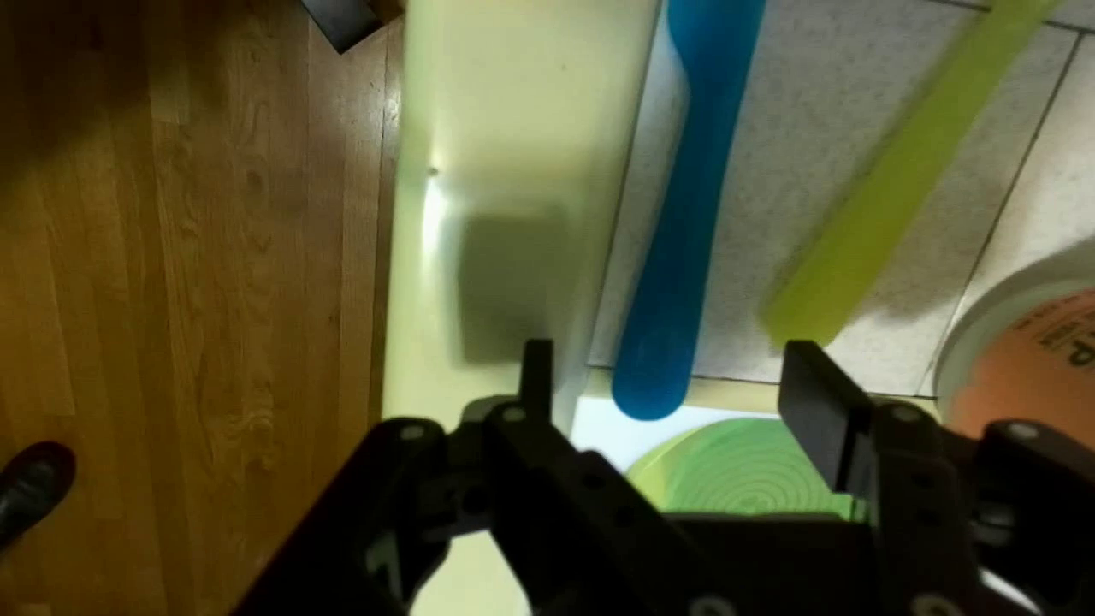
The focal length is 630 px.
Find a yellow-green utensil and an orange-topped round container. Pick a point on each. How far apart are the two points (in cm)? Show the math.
Yellow-green utensil: pixel (899, 198), depth ≈ 16.9 cm
Orange-topped round container: pixel (1038, 368), depth ≈ 15.9 cm
Offset in the image plane ≈ 5.4 cm
Depth offset = 16.9 - 15.9 = 1.0 cm
Total distance = √(offset in the image plane² + depth offset²) = √(5.4² + 1.0²) = 5.5 cm
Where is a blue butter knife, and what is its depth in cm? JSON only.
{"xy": [697, 188], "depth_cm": 16.0}
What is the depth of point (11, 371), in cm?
111.9
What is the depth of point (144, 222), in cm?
103.0
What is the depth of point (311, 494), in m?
1.297
